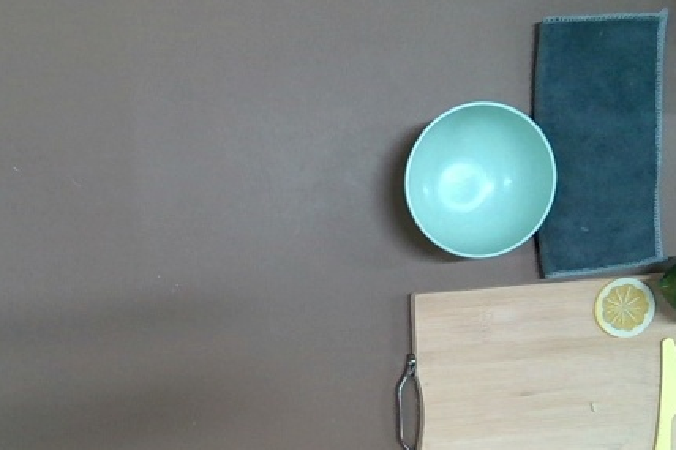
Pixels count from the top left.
The real-world width of the green bowl is close to 13.0cm.
The depth of the cutting board is 59.6cm.
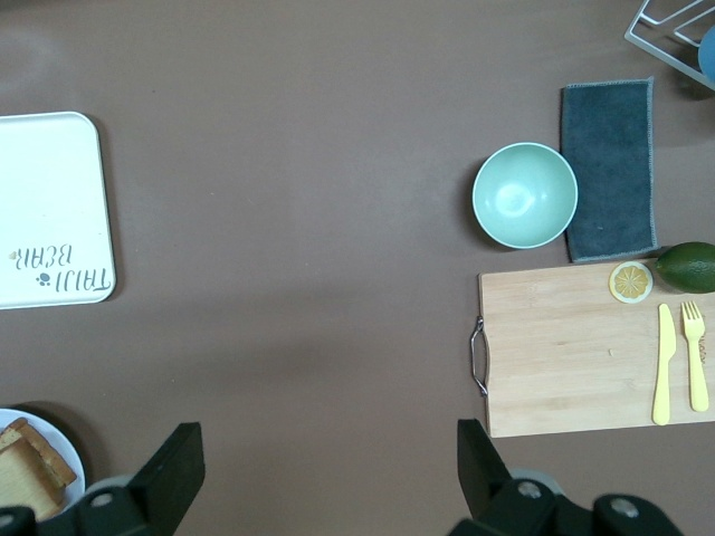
The depth of the cutting board at pixel (572, 352) is 60.1cm.
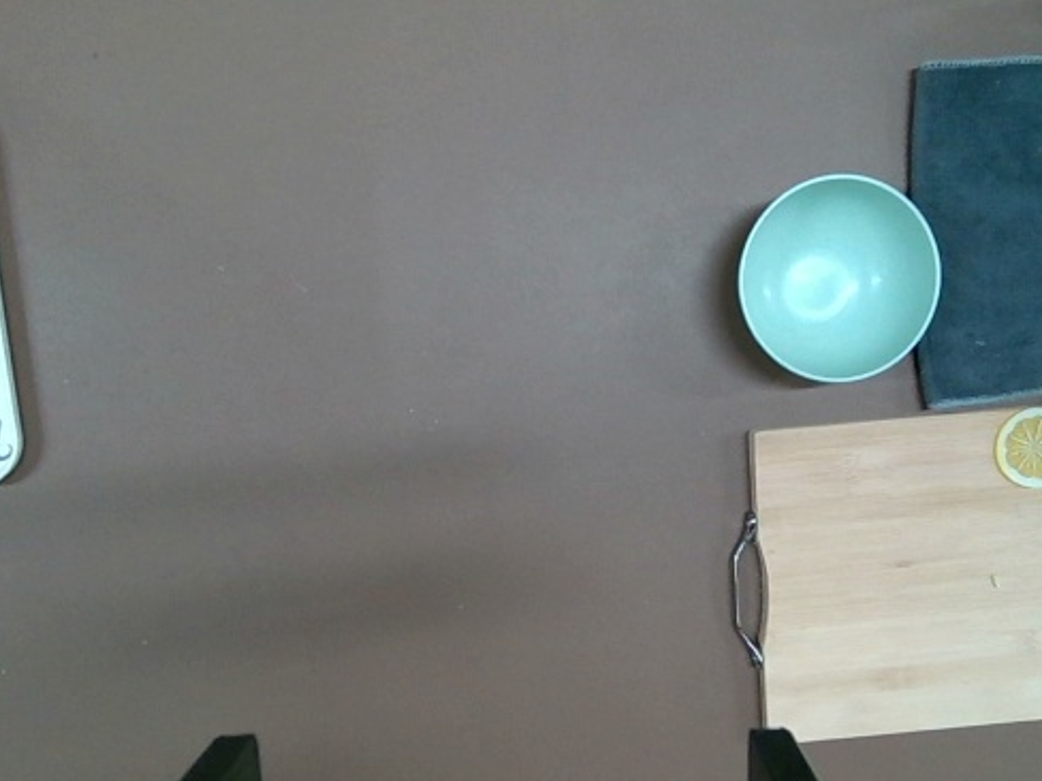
The depth of the green bowl is 57.1cm.
